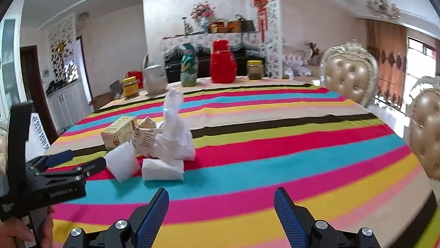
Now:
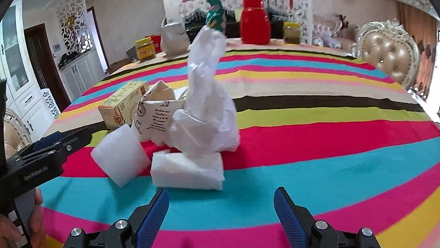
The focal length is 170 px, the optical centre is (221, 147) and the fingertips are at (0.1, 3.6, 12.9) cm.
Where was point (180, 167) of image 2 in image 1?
[159, 166]
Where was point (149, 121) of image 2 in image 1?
[141, 140]
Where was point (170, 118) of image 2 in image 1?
[153, 139]
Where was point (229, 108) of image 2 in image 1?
[186, 132]
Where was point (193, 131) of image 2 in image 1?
[166, 145]
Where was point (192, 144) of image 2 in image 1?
[166, 152]
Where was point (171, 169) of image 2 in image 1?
[154, 167]
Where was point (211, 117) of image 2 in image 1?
[176, 137]
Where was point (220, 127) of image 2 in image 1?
[181, 142]
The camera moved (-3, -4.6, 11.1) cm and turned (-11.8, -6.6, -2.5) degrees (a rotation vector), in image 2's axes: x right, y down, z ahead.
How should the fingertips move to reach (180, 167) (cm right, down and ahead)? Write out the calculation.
In image 1: (159, 166)
Lens distortion: small
Without the rotation = (159, 166) rotated by (11.8, 6.6, 2.5) degrees = (180, 129)
Shift in y = 129 - 167 = -38 px
Pixels from centre = 129 - 147 = -18 px
Depth = (focal length * move down - pixels from centre * move ahead) / shift = (170 * (-4.6) - (-18) * 11.1) / (-38) = (-782 - (-199.8)) / (-38) = -582.2 / (-38) = 15.3 cm
Right of the camera = (x - centre x) * depth / focal length = (180 - 221) * 15.3 / 170 = -3.7 cm
Down from the camera = (y - centre y) * depth / focal length = (167 - 147) * 15.3 / 170 = 1.8 cm
Offset = (right, down, depth) - fingertips = (-3.7, 1.8, 15.3) - (0.1, 3.6, 12.9) = (-3.8, -1.8, 2.4) cm
Between the fingers? no
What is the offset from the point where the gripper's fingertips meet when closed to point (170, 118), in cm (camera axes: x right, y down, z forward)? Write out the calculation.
In image 1: (153, 139)
Lens distortion: small
Without the rotation = (153, 139) rotated by (11.8, 6.6, 2.5) degrees = (174, 101)
Shift in y = 101 - 118 = -17 px
Pixels from centre = 101 - 147 = -46 px
Depth = (focal length * move down - pixels from centre * move ahead) / shift = (170 * (-4.6) - (-46) * 11.1) / (-17) = (-782 - (-510.6)) / (-17) = -271.4 / (-17) = 16.0 cm
Right of the camera ~ -5.0 cm
Down from the camera ~ -2.8 cm
Offset = (right, down, depth) - fingertips = (-5.0, -2.8, 16.0) - (0.1, 3.6, 12.9) = (-5.1, -6.4, 3.1) cm
Between the fingers? no
